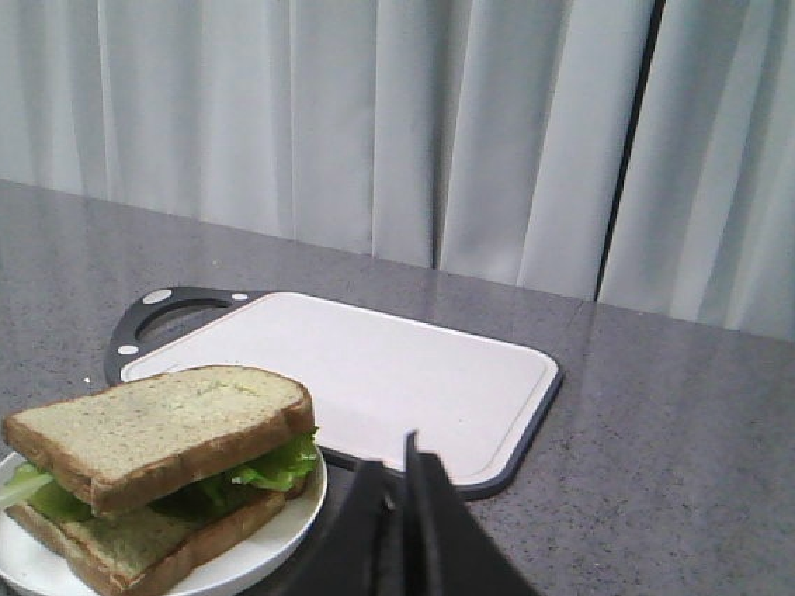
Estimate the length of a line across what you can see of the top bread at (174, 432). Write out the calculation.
Physical span: about 13.8 cm
Opposite edges: (44, 469), (310, 395)
Span in pixels = sqrt((310 - 44)^2 + (469 - 395)^2) = 276 px
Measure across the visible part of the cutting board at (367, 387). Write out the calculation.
Physical span: about 35.9 cm
Opposite edges: (120, 322), (533, 432)
Span in pixels = sqrt((533 - 120)^2 + (432 - 322)^2) = 427 px
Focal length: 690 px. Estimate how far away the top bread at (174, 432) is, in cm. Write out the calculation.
Distance from the camera = focal length * physical span / span in pixels = 690 * 13.8 / 276 = 34.5 cm
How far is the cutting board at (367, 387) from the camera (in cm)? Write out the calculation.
Distance from the camera = focal length * physical span / span in pixels = 690 * 35.9 / 427 = 58.0 cm
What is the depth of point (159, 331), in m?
0.613
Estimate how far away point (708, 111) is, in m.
0.685
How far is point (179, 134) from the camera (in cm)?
94.9
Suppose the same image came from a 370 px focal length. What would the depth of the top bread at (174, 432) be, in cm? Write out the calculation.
Distance from the camera = focal length * physical span / span in pixels = 370 * 13.8 / 276 = 18.5 cm
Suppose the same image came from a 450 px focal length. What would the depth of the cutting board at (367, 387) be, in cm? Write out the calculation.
Distance from the camera = focal length * physical span / span in pixels = 450 * 35.9 / 427 = 37.8 cm
